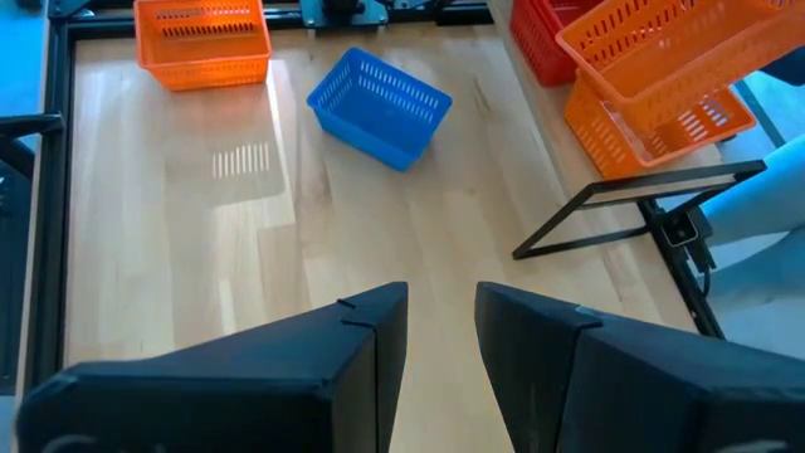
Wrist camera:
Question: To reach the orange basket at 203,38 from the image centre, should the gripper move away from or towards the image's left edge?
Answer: Towards.

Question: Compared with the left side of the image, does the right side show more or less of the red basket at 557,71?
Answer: More.

